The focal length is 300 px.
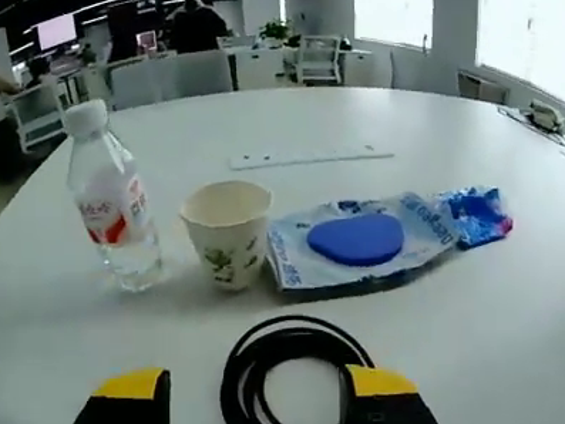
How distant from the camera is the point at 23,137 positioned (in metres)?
1.79

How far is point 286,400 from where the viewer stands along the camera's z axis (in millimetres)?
176

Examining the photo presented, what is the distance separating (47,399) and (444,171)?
0.62 metres

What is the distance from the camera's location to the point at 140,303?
241 mm

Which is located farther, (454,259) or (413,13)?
(413,13)

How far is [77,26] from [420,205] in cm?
378.1

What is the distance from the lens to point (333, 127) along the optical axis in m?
0.63

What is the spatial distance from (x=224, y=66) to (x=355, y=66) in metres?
2.56

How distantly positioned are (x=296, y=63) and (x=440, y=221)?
124.17 inches

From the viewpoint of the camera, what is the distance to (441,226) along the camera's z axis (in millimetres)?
305

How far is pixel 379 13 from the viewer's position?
10.575ft

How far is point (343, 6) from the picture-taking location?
384.9 centimetres

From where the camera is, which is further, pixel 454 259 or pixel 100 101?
pixel 454 259

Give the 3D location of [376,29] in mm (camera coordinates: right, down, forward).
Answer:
(1307, -2477, 3385)

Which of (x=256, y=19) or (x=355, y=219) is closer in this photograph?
(x=355, y=219)

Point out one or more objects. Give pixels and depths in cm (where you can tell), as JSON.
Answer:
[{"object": "large round white table", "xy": [531, 327]}, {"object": "lit computer screen", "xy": [56, 33], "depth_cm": 216.6}, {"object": "cable coil", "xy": [292, 389]}, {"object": "green plant", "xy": [276, 30], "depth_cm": 316.5}]

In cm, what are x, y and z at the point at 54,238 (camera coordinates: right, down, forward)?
(-30.2, 2.9, 31.6)

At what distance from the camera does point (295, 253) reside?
0.29m
